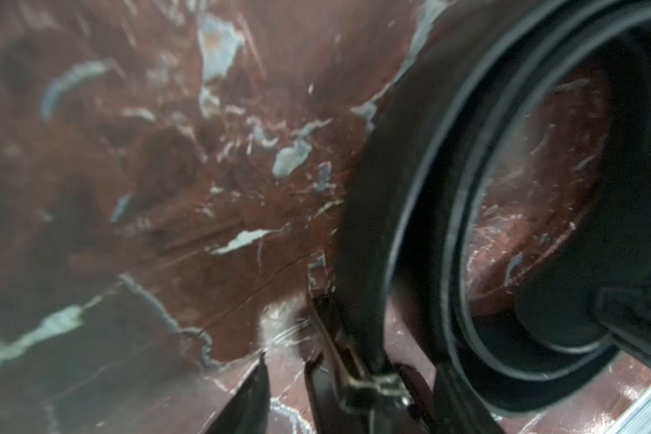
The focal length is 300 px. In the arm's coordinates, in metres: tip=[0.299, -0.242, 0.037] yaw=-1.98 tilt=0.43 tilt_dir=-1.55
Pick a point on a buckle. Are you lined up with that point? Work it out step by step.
Buckle: pixel (370, 384)
Spot straight below the gripper: (353, 375)
Error right in the picture: about -0.003 m
Error up in the picture: about 0.015 m (measured parallel to the ground, though from here the point appears below the landing spot)
Picture right, in the arm's axes = (cos(yaw), sin(yaw)) = (cos(-1.98), sin(-1.98)) = (-0.398, -0.917)
Picture up, in the arm's axes = (-sin(yaw), cos(yaw)) = (0.917, -0.398)
Move = error right * picture right + error up * picture up = -0.003 * (-0.398, -0.917) + 0.015 * (0.917, -0.398) = (0.015, -0.003) m
New position = tip + move = (0.299, -0.242) + (0.015, -0.003) = (0.314, -0.245) m
Distance to move = sqrt(0.015^2 + (-0.003)^2) = 0.015 m
Lined up (within 0.02 m)? 0.015 < 0.02, so yes
